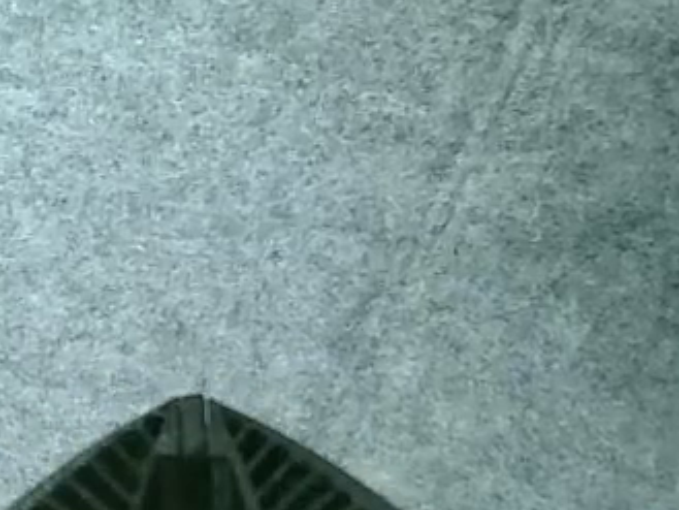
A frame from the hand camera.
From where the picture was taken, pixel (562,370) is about 250 mm away.
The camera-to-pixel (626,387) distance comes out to 248 mm.
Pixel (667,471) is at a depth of 246 mm.
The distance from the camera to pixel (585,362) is 249 mm.
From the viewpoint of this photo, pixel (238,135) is 259 mm away.
